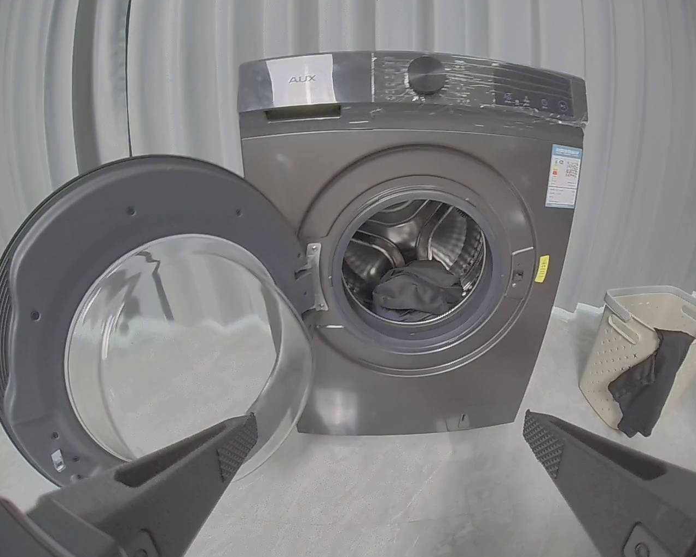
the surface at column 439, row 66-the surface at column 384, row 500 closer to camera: surface at column 439, row 66
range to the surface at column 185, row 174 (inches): 10.7
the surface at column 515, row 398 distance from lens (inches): 24.0
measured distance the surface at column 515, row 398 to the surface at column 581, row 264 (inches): 31.2
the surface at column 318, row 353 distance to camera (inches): 22.9
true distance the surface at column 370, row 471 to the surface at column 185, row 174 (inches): 27.6
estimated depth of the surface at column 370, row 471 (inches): 24.0
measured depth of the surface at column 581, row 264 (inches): 38.9
